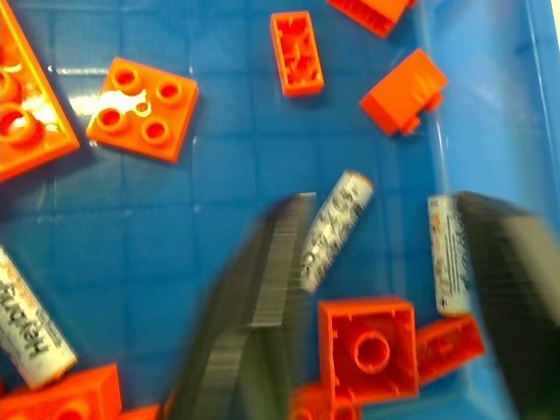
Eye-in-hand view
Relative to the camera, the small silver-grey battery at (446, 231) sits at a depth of 16.8 cm.
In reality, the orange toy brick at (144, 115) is 3.2 cm wide.
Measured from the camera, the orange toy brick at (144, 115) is 14.9 cm away.
